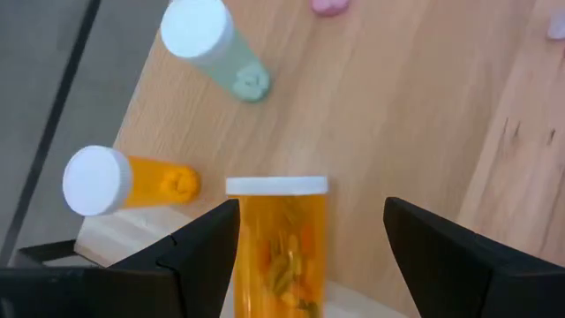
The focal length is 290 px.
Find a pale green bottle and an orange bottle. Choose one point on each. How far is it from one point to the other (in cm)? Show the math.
Pale green bottle: pixel (203, 40), depth ~ 9.8 cm
Orange bottle: pixel (112, 181), depth ~ 10.4 cm
Difference in the image plane ~ 6.0 cm
Depth difference = 10.4 - 9.8 = 0.6 cm
Straight-line distance = sqrt(difference in the image plane**2 + depth difference**2) = sqrt(6.0**2 + 0.6**2) = 6.0 cm
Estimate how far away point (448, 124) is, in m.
0.14
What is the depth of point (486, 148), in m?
0.13
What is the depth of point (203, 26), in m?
0.10
